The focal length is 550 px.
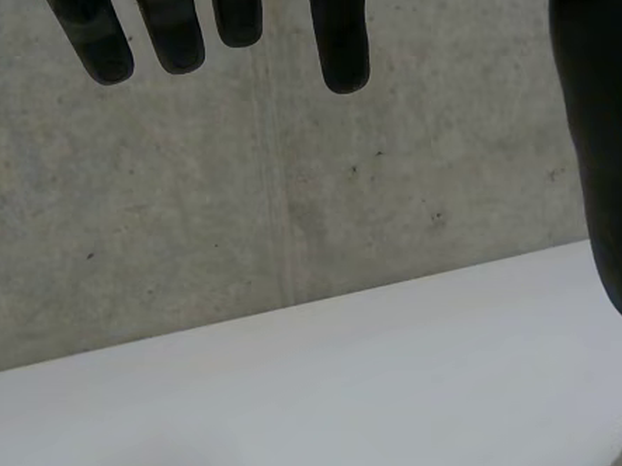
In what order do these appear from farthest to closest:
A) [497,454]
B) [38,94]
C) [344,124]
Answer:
[344,124] → [38,94] → [497,454]

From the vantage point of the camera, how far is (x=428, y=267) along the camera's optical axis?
2.370 ft

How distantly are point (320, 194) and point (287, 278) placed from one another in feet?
0.354

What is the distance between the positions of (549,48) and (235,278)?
53.9cm

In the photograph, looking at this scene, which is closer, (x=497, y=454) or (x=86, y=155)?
(x=497, y=454)

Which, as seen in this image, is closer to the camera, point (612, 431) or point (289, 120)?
point (612, 431)

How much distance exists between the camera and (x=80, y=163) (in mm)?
571

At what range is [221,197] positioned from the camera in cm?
62.3

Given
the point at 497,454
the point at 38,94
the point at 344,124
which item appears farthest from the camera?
the point at 344,124

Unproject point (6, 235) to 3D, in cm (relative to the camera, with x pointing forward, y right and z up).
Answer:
(55.7, -29.9, -0.2)

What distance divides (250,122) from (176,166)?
0.096 m

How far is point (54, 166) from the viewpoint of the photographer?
1.849 feet

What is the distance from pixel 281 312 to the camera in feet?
2.107

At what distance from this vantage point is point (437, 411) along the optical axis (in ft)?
1.307

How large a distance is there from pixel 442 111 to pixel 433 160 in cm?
6.5

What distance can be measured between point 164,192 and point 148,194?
0.017 m

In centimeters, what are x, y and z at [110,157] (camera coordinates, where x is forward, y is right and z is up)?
(58.0, -20.7, 7.8)

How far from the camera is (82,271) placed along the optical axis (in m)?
0.583

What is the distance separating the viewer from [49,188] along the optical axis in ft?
1.852

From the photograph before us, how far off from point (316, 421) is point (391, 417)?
5.3 centimetres

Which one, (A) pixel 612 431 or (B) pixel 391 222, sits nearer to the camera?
(A) pixel 612 431

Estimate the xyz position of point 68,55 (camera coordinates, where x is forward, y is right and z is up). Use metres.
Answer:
(0.555, -0.241, 0.177)

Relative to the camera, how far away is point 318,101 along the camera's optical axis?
64.6 centimetres
